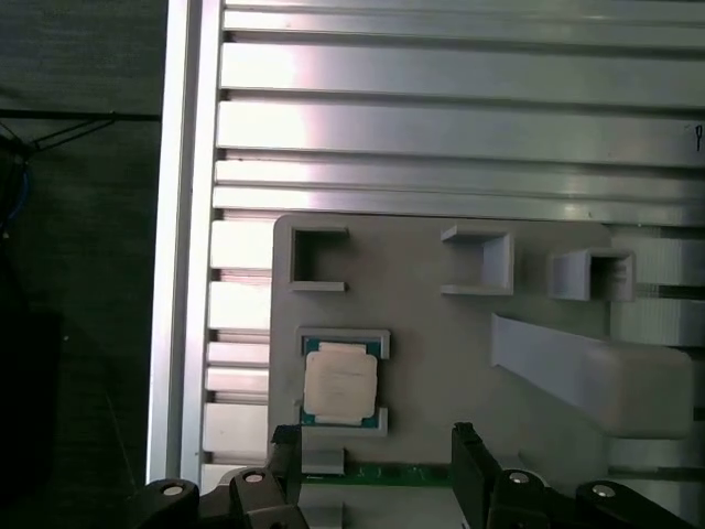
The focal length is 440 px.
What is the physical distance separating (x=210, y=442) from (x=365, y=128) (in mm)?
230

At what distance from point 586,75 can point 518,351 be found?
19.3 centimetres

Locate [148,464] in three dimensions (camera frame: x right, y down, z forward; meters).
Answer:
(-0.133, 0.129, 0.286)

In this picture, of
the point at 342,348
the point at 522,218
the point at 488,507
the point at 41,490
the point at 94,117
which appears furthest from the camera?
the point at 41,490

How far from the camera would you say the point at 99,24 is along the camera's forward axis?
116.9 cm

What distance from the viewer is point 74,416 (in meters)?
1.121

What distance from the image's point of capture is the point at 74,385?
112.4 centimetres

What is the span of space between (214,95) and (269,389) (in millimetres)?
197

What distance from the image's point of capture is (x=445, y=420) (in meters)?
0.278

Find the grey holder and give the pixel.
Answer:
[429, 353]

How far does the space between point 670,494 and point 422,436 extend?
0.553 feet

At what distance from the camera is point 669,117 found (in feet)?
0.952

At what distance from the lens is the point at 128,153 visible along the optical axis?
115.4 centimetres

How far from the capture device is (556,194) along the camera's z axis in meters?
0.288

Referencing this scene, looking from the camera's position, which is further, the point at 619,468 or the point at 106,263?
the point at 106,263

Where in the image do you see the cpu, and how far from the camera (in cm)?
(338,385), 26.3 cm

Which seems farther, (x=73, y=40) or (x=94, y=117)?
(x=73, y=40)

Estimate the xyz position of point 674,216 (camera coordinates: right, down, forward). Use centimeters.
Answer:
(21.6, -3.5, 28.8)

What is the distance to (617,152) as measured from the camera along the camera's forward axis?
11.36 inches
